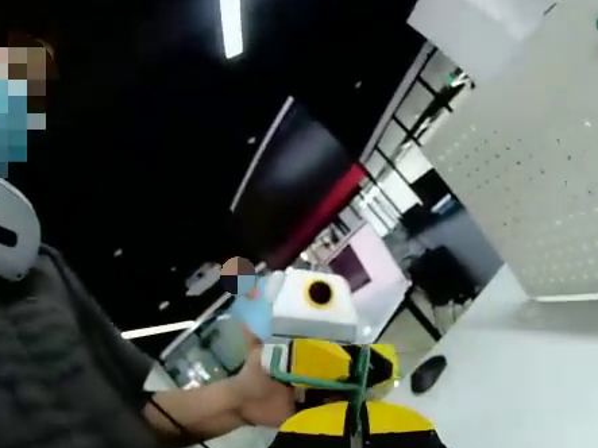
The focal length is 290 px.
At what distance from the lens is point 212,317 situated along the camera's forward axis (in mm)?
5602

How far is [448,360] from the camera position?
1.569 ft

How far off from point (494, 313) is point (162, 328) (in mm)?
5612

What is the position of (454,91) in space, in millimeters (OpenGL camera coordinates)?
(1969, 1914, -3190)

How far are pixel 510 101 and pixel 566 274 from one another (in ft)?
0.944

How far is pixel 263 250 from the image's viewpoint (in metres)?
1.120

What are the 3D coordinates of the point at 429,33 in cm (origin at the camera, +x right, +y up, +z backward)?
(117.4, 203.4, -223.3)

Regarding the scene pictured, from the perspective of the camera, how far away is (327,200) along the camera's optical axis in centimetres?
83.7

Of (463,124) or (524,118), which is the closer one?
(524,118)

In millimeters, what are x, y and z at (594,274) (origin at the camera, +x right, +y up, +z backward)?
(421, -54, -242)

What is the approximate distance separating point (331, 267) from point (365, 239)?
0.813 ft

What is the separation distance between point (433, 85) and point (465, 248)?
2517mm

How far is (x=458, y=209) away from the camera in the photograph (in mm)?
2236

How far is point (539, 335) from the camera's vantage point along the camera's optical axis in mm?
314

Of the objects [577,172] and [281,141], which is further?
[281,141]

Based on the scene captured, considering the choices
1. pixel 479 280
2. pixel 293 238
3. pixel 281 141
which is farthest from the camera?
pixel 479 280

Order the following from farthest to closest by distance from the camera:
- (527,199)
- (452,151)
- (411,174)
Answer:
(411,174)
(452,151)
(527,199)

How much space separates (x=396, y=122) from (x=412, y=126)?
336 millimetres

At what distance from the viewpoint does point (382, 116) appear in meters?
4.577

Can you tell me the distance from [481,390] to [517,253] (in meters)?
0.248

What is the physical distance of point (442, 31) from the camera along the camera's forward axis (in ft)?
6.916

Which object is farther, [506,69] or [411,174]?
[411,174]

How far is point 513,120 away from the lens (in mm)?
272
